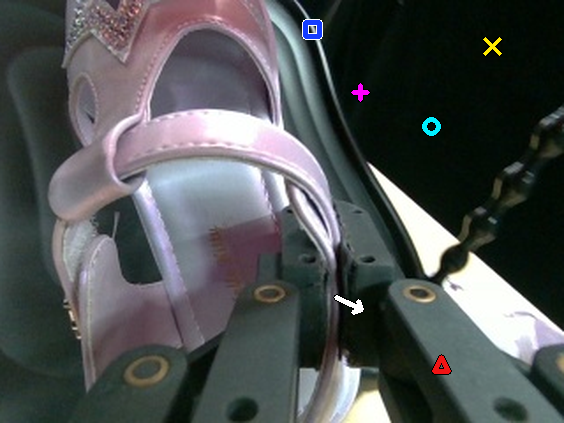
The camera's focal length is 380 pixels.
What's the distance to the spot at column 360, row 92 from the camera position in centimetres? Close to 128.1cm.
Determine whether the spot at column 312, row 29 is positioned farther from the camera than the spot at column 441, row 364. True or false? true
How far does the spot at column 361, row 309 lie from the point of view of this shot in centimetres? 8.2cm.
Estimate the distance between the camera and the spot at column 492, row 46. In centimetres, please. It's about 82.2cm away.
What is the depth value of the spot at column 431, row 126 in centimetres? Close to 100.5cm.
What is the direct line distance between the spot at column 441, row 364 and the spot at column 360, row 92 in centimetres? That's roughly 131.7cm.
